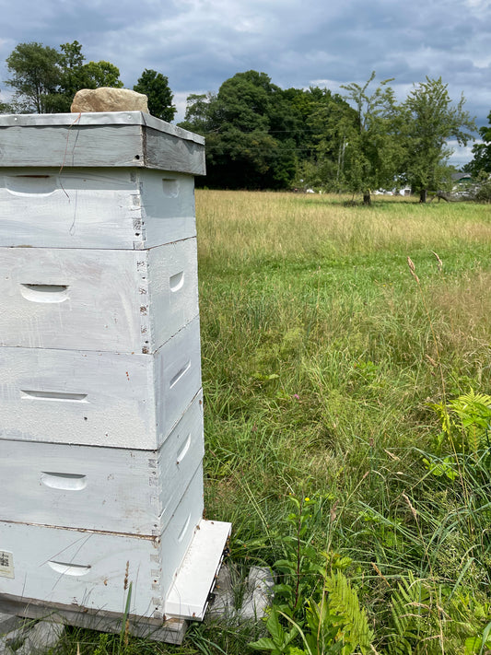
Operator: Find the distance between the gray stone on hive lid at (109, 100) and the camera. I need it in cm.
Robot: Approximately 149.8 cm
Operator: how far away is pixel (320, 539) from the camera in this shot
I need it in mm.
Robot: Approximately 1852 mm
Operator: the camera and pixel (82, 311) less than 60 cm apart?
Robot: No
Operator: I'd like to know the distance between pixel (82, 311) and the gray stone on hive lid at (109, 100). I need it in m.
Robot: Approximately 0.522 m
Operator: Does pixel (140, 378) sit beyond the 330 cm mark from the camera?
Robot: No
